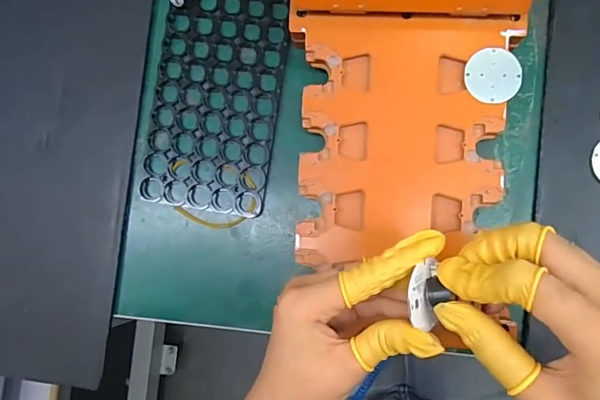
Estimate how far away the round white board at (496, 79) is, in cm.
31.0
